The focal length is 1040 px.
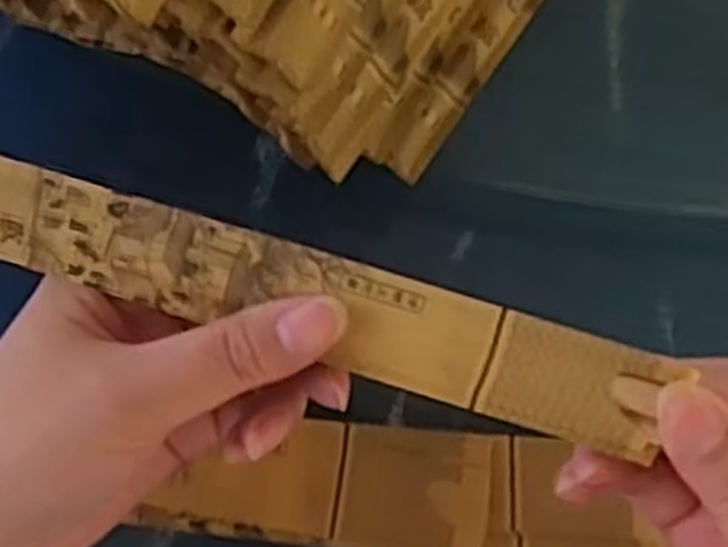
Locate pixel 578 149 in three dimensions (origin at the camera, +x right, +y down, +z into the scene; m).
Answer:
(0.072, -0.043, 0.374)

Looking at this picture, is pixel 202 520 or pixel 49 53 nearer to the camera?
pixel 202 520

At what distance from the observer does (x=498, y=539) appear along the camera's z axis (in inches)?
13.02

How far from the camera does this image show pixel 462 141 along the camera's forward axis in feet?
1.20

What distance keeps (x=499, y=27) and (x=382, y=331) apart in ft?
0.41

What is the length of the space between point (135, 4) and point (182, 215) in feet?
0.17

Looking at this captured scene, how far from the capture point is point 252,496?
32.2 centimetres

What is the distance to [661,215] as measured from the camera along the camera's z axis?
1.229 ft

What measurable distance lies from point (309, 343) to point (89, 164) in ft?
0.54

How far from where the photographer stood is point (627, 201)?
0.37 meters

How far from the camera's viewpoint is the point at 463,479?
12.95 inches

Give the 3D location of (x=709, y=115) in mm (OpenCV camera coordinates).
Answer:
(116, -54, 379)

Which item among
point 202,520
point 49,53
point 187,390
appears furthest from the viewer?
point 49,53

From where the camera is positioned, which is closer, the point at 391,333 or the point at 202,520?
the point at 391,333

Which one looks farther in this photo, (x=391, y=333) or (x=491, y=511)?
(x=491, y=511)

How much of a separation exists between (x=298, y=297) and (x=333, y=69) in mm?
72

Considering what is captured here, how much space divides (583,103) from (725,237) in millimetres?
65

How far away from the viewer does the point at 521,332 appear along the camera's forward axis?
0.825 ft

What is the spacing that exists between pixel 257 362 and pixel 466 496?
110mm

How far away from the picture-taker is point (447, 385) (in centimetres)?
25.5

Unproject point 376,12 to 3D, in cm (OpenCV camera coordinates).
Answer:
(0.3, -7.3, 29.4)

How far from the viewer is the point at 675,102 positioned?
1.243 ft

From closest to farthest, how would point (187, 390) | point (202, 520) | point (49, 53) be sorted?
1. point (187, 390)
2. point (202, 520)
3. point (49, 53)
